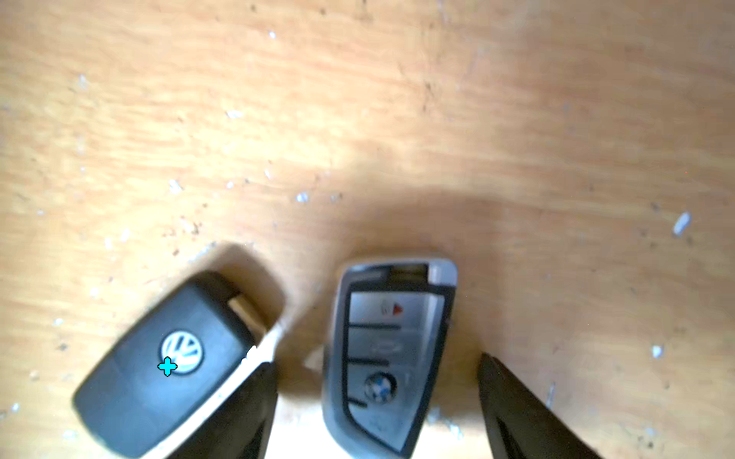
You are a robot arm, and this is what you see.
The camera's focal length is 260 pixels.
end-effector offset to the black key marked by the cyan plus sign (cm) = 6.5 left, then 1.5 up, then 0.9 back
